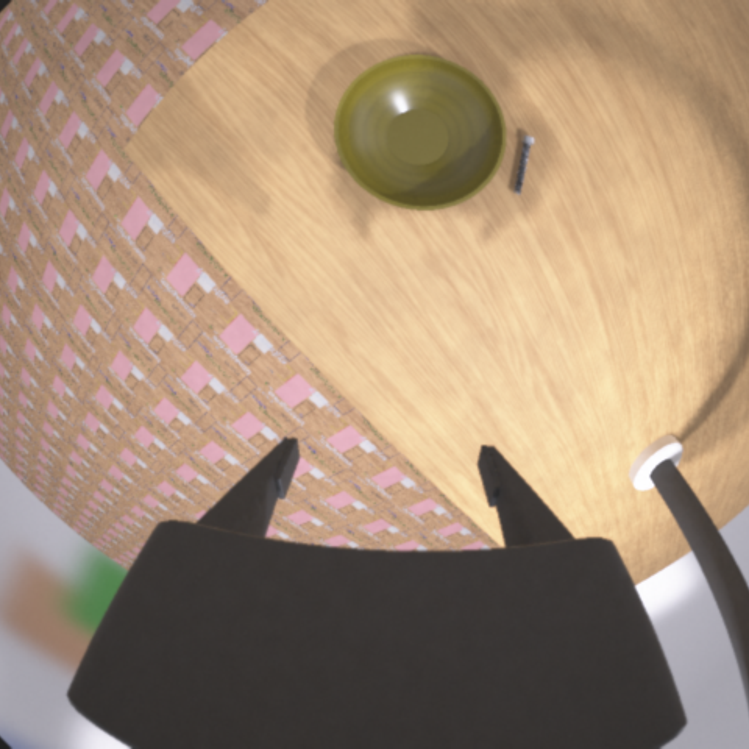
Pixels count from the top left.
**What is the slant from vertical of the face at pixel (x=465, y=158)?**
55 deg

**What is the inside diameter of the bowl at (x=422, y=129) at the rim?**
98 millimetres

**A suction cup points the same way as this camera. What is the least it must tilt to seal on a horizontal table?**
31 deg

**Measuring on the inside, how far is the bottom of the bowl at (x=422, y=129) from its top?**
27 millimetres

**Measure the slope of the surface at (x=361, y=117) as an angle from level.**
40 deg

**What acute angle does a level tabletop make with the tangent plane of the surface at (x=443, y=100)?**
33 deg

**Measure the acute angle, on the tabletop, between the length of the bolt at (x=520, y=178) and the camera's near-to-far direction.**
6 deg

